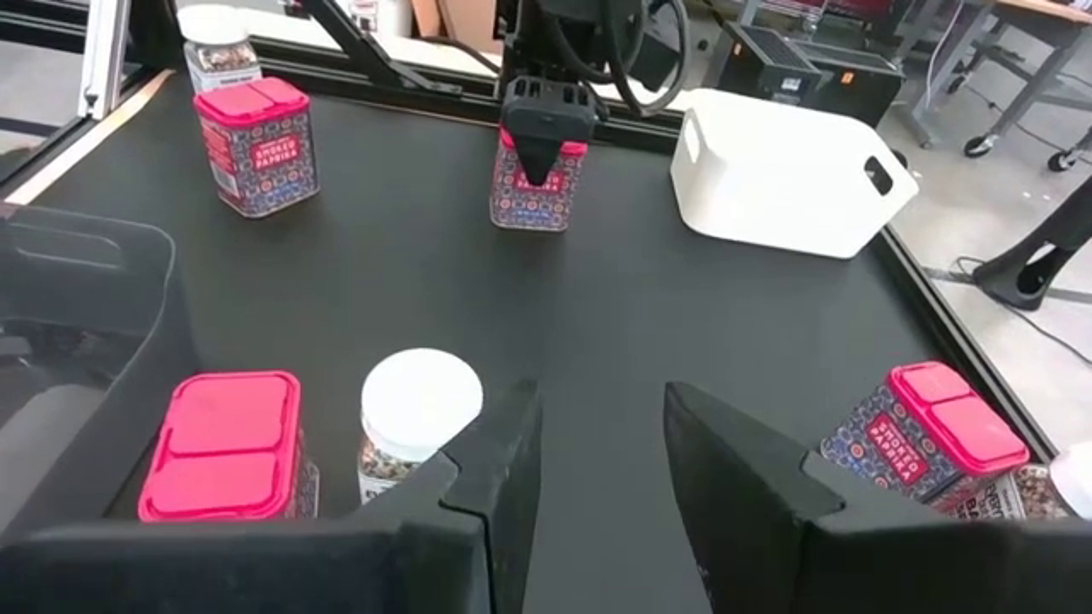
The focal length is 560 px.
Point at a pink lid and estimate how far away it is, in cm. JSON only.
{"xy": [222, 474], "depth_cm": 19.8}
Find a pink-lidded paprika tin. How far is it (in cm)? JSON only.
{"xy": [256, 113], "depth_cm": 37.0}
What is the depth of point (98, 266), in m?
0.290
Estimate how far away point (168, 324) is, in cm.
27.3
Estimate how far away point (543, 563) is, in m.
0.277
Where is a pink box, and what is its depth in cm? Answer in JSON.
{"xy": [923, 440], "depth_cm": 28.9}
